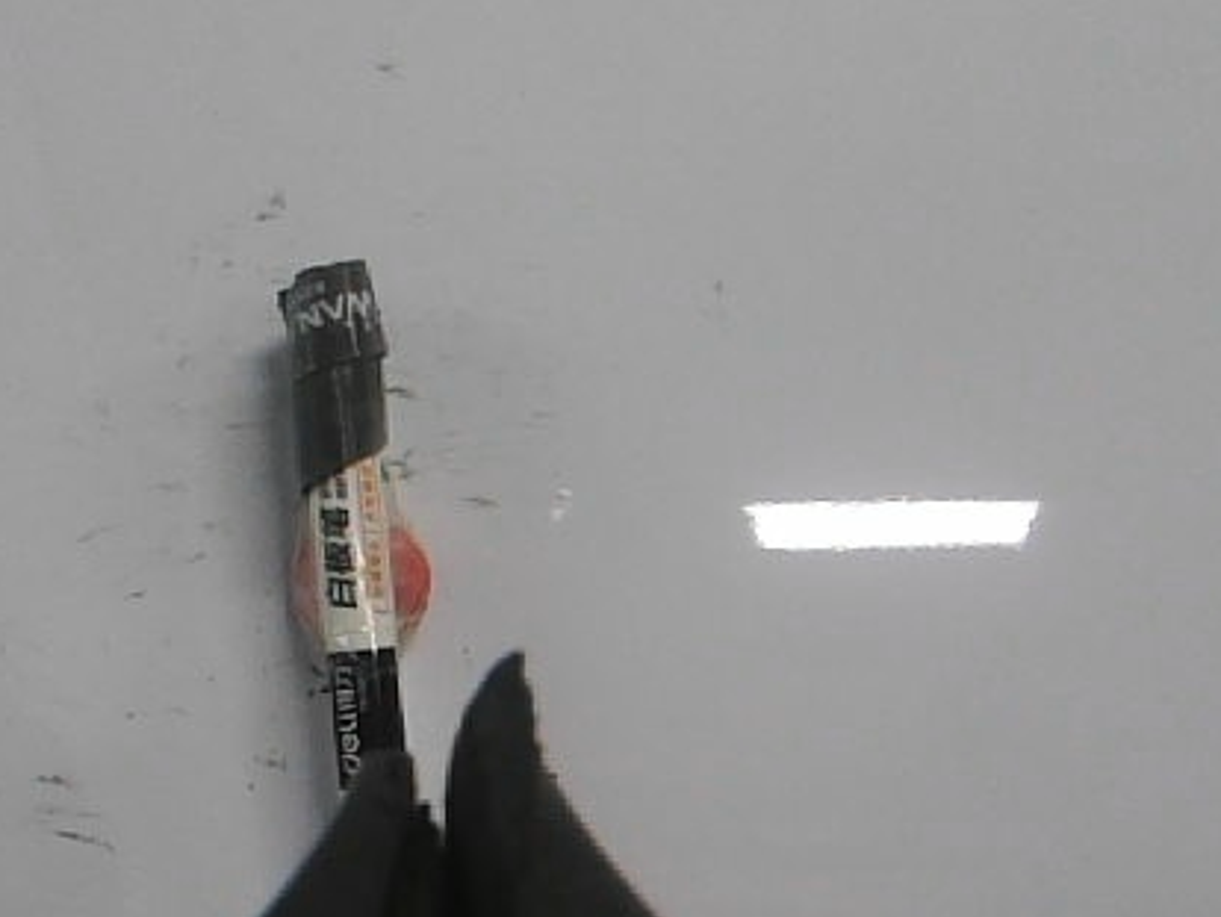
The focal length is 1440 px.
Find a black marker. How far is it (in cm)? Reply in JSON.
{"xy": [331, 319], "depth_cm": 30.2}
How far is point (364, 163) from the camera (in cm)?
33.4
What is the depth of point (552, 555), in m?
0.33
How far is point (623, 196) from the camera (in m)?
0.33
